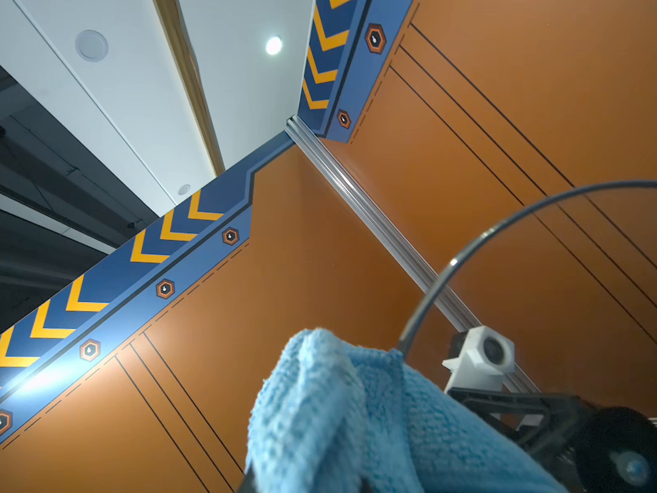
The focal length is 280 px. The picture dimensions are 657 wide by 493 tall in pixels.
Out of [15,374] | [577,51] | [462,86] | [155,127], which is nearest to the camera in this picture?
[577,51]

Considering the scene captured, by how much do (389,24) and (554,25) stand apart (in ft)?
0.739

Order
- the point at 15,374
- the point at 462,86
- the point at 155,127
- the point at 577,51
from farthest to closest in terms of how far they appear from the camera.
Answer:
the point at 155,127 > the point at 15,374 > the point at 462,86 > the point at 577,51

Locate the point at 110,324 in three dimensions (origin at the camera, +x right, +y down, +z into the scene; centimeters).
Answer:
(-51.8, 17.2, 61.3)

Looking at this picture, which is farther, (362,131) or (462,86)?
(362,131)

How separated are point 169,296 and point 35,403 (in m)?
0.330

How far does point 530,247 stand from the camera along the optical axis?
51.6cm

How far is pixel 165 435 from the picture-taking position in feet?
1.921

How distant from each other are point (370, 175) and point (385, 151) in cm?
10.1

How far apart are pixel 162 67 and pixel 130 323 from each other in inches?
63.08

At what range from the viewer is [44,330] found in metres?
0.581

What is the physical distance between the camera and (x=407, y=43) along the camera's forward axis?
1.474ft

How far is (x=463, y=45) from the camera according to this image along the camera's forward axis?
15.55 inches

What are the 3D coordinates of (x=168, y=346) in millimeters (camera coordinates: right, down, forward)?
(-382, 220, 628)

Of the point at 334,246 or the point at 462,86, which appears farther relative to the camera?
the point at 334,246

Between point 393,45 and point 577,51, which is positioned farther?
point 393,45

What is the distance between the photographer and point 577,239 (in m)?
0.450

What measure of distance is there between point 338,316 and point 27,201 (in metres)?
2.161

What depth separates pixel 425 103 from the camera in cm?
49.2

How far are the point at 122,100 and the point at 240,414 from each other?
181.2 cm

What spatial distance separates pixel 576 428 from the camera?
15.0 centimetres

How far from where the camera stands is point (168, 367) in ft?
2.025

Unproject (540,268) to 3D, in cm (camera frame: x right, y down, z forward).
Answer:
(37.4, 3.5, 52.9)
